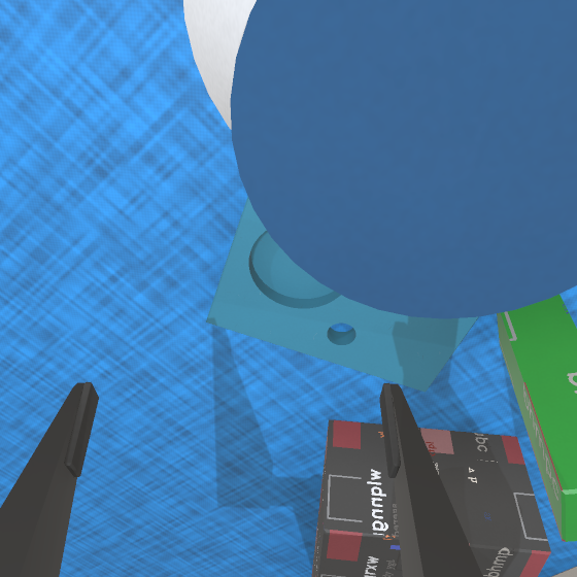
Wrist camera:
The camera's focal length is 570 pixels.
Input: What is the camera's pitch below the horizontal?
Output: 54°
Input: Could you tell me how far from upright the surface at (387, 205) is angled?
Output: 90°
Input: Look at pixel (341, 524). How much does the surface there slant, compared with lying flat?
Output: 90°
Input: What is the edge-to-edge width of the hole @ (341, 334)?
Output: 1.1 centimeters
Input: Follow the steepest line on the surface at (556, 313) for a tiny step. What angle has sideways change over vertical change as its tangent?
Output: 0°
